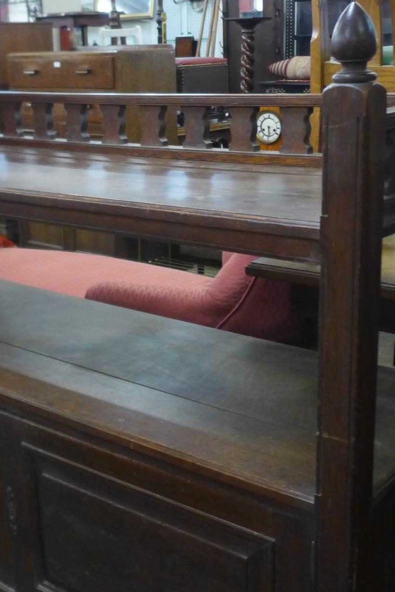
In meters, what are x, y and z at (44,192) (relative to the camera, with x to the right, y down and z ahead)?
(-0.27, -0.18, 1.48)

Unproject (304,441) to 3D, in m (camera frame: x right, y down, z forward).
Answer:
(0.18, 0.25, 1.45)

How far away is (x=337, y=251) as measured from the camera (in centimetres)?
113

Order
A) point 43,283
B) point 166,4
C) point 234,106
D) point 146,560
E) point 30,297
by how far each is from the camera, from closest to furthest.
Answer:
1. point 146,560
2. point 234,106
3. point 30,297
4. point 43,283
5. point 166,4

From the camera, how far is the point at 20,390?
169 cm

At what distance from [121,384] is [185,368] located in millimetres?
165

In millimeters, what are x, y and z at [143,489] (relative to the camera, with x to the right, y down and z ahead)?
(-97, 343, 1485)

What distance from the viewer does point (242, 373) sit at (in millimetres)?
1781

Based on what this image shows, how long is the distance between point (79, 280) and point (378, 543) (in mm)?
2017

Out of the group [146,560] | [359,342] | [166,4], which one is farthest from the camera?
[166,4]

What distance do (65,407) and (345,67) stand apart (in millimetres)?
835

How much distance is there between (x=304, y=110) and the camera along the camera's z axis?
178cm

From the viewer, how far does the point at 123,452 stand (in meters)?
1.49

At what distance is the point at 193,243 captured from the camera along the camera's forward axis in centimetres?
131

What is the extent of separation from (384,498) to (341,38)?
0.69 m

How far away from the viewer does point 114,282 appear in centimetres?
258

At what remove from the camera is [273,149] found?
344 centimetres

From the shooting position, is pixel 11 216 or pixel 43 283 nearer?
pixel 11 216

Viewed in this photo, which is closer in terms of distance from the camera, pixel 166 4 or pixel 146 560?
pixel 146 560

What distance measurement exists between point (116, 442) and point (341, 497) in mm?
447

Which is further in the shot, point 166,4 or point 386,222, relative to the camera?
point 166,4

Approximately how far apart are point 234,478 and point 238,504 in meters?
0.05

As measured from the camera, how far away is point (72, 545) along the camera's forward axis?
1652mm
